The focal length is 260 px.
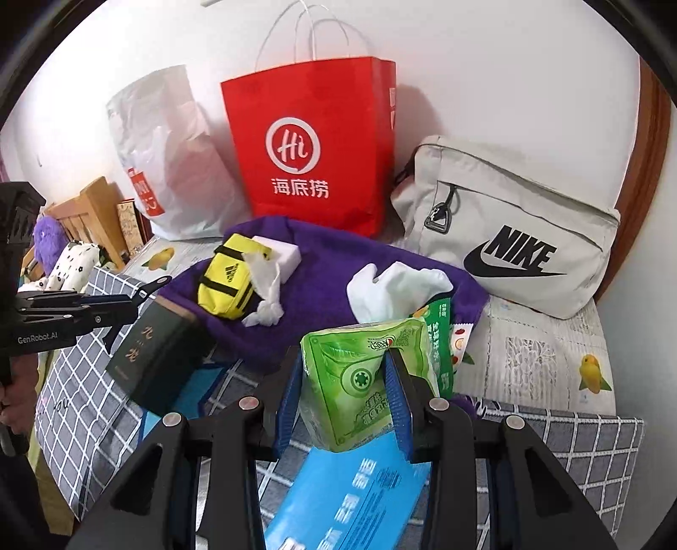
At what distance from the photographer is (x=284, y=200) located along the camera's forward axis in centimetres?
38.7

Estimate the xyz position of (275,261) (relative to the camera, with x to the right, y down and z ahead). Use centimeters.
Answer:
(-8.8, -3.4, 32.3)

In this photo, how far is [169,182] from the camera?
31.4 centimetres

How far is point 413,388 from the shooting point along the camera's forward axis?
85 mm

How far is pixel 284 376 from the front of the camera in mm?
91

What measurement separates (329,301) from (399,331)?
7.74 inches

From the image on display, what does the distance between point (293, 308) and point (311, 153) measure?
0.203 m

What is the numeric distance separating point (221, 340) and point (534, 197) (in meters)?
0.407

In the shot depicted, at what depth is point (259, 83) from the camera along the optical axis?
25.0cm

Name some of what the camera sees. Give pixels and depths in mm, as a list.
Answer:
- blue pack (339,499): 131 mm

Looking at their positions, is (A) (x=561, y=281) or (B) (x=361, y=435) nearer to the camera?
(B) (x=361, y=435)

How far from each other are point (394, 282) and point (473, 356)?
0.412 ft

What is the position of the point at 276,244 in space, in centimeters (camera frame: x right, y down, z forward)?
(-9.3, -6.1, 34.8)

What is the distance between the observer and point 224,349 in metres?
0.279

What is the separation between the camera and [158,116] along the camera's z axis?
0.816 feet

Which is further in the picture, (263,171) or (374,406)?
(263,171)

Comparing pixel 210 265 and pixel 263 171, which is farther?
pixel 263 171

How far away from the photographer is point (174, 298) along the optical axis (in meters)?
0.267
